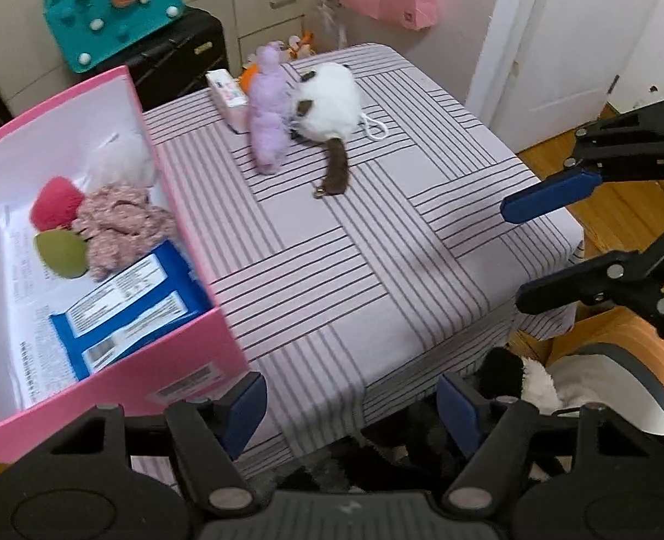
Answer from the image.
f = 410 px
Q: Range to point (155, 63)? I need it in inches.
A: 30.8
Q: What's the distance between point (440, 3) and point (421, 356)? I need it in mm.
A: 939
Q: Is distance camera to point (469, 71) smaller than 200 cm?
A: Yes
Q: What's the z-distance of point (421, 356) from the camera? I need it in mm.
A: 309
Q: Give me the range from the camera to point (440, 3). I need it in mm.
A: 846
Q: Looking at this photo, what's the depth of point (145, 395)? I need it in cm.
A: 22.8
